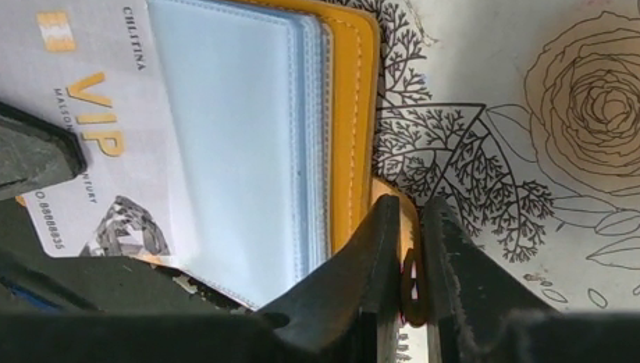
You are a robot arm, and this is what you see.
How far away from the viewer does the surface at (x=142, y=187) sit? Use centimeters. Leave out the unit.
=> 19.8
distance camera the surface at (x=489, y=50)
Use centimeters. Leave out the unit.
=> 12.5
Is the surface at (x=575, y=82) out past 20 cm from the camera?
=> no
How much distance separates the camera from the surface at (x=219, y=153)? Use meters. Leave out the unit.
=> 0.174
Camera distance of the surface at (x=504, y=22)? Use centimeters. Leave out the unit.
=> 12.1
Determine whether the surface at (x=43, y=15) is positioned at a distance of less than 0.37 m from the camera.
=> yes
